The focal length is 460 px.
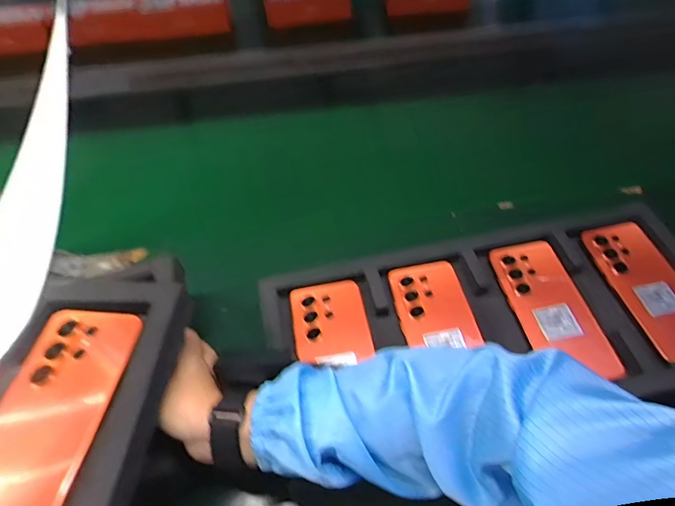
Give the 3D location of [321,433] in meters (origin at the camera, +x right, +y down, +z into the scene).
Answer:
(-0.011, 0.129, 0.326)

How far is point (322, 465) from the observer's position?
0.33 meters

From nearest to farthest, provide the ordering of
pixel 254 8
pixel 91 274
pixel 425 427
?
pixel 425 427 < pixel 91 274 < pixel 254 8

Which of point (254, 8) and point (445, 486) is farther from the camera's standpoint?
point (254, 8)

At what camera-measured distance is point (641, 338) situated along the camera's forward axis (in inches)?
18.42

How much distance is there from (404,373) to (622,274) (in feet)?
1.11

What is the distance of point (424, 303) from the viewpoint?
19.70 inches

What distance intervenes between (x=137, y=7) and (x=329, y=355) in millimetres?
924

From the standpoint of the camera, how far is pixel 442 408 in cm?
31.3

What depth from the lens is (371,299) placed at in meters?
0.50

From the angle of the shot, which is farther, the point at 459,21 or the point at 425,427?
the point at 459,21

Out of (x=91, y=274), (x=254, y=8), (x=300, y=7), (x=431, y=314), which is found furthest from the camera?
(x=254, y=8)

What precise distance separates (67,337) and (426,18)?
38.82 inches

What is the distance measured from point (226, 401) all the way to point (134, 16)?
97.1 centimetres

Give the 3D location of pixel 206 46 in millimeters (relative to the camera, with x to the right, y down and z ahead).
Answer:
(-326, -515, 1145)

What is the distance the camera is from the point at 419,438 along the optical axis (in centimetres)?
31.2

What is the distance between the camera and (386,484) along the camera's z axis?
33.1cm

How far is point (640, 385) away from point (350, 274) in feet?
1.02

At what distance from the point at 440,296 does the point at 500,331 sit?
7.3 centimetres

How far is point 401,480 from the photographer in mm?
340

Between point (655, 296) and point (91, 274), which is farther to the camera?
point (91, 274)

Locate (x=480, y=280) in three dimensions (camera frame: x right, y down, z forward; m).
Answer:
(0.163, 0.031, 0.514)

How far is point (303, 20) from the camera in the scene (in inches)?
39.53
